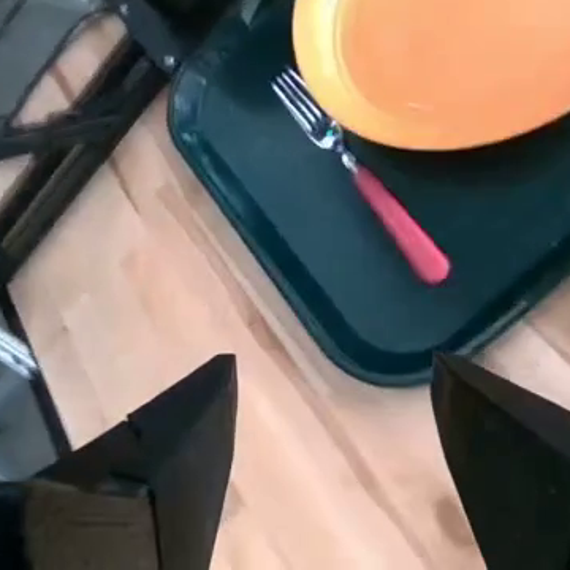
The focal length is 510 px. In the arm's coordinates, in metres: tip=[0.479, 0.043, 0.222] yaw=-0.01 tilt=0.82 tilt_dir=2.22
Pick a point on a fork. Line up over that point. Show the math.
Fork: at (395, 220)
Spot straight below the gripper: (522, 403)
Error right in the picture ≈ -0.063 m
Error up in the picture ≈ 0.119 m
Picture right, in the arm's axes = (cos(yaw), sin(yaw)) = (cos(-0.01), sin(-0.01)) = (1.000, -0.010)
Picture up, in the arm's axes = (-sin(yaw), cos(yaw)) = (0.010, 1.000)
Move = error right * picture right + error up * picture up = -0.063 * (1.000, -0.010) + 0.119 * (0.010, 1.000) = (-0.062, 0.120) m
Target = tip + move = (0.479, 0.043) + (-0.062, 0.120) = (0.417, 0.163) m
Distance to move = sqrt((-0.062)^2 + 0.120^2) = 0.135 m
Lined up before the move (within 0.02 m)? 0.135 >= 0.02, so no
